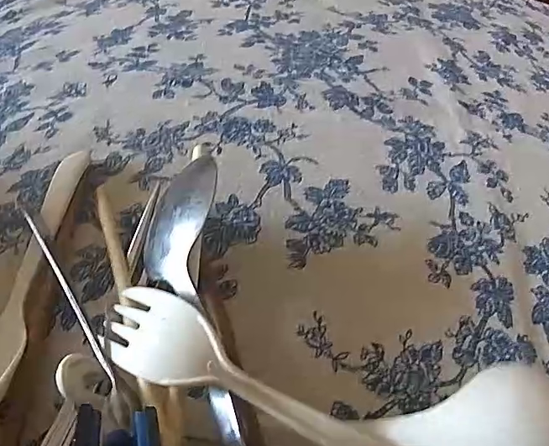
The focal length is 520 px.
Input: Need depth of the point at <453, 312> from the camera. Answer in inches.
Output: 7.2 inches.
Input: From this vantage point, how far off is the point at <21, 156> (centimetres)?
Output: 23.1 centimetres.
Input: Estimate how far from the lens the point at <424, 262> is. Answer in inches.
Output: 7.8 inches.
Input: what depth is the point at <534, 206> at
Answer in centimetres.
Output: 23.3 centimetres.
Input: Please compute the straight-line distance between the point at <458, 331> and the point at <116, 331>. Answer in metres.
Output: 0.118 metres.
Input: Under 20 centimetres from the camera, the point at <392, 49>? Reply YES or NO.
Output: NO.
